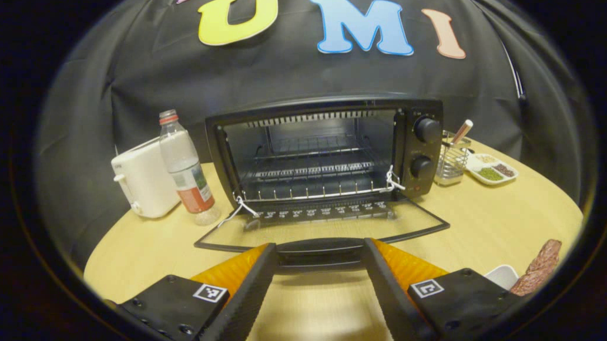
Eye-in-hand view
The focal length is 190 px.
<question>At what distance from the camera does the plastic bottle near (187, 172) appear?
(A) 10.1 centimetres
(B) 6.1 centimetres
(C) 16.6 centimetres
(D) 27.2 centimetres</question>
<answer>(D)</answer>
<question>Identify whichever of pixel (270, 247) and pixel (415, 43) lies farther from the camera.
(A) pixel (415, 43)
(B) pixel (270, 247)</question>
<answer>(A)</answer>
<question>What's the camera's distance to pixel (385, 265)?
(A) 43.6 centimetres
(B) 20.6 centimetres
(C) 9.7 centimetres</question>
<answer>(C)</answer>
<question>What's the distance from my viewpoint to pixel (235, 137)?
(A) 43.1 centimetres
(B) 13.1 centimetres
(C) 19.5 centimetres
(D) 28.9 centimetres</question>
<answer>(D)</answer>
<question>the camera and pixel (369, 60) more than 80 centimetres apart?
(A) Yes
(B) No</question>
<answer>(B)</answer>
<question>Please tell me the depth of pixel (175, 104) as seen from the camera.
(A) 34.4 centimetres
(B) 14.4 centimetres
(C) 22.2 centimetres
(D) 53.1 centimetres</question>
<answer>(D)</answer>
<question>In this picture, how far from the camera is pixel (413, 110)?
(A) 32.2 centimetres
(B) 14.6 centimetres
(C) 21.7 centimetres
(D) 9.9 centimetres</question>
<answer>(C)</answer>
